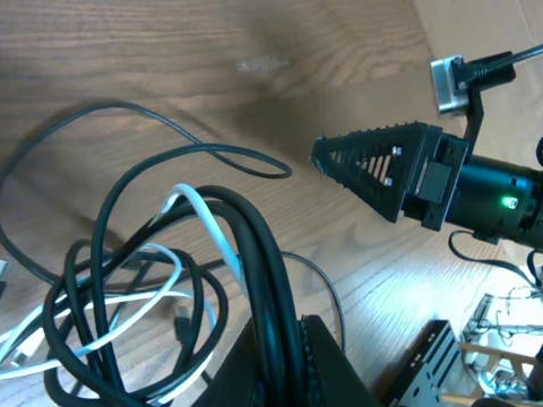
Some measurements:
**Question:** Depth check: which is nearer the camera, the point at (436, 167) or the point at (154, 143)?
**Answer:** Going with the point at (436, 167).

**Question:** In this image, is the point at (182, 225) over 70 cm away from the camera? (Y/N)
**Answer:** N

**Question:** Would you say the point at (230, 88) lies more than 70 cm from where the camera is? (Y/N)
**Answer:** N

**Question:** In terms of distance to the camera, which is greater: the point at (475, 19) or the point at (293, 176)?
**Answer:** Farther: the point at (475, 19)

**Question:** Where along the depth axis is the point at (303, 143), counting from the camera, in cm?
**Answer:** The point at (303, 143) sits about 45.2 cm away.

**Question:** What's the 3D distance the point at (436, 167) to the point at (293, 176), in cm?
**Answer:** About 21.2 cm.

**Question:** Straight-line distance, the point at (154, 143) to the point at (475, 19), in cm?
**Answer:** Estimated: 68.7 cm.

